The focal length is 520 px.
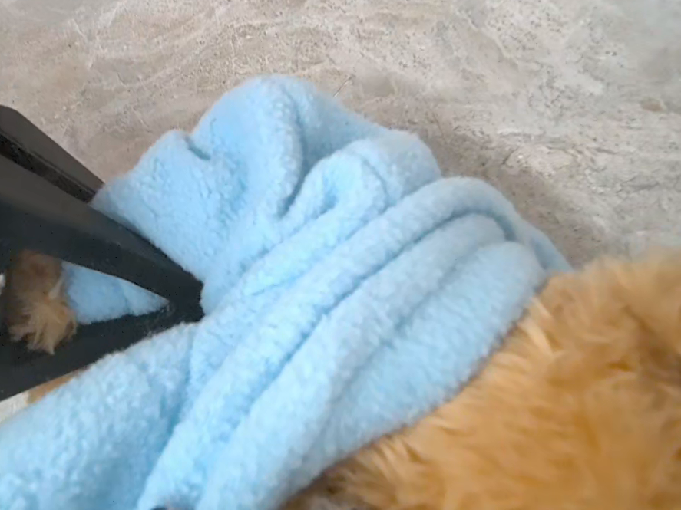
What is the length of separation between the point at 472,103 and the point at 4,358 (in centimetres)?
21.1

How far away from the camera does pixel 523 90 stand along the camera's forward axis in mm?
246

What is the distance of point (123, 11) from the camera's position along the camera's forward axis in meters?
0.309

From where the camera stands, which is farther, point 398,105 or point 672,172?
point 398,105

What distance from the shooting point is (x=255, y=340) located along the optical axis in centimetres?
9.6

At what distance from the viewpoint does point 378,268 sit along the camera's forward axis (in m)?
0.107

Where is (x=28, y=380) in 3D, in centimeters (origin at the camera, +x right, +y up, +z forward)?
(-8.5, -3.2, 12.8)

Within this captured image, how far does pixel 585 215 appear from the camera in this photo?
22.4 centimetres

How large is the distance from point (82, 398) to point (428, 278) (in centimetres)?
6.9

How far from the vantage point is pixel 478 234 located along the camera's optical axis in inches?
4.63

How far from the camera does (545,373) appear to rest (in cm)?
10.1

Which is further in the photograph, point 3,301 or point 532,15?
point 532,15

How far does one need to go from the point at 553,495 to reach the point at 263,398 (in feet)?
0.158

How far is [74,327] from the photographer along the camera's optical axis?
0.136 meters

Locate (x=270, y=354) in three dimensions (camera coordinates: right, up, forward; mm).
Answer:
(-14, -17, 94)

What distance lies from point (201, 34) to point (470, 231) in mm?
236

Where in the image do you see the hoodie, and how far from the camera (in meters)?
[328, 287], 0.101 meters

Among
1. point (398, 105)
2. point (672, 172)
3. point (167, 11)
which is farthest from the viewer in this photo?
point (167, 11)

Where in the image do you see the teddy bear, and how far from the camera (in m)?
(608, 464), 0.094 m
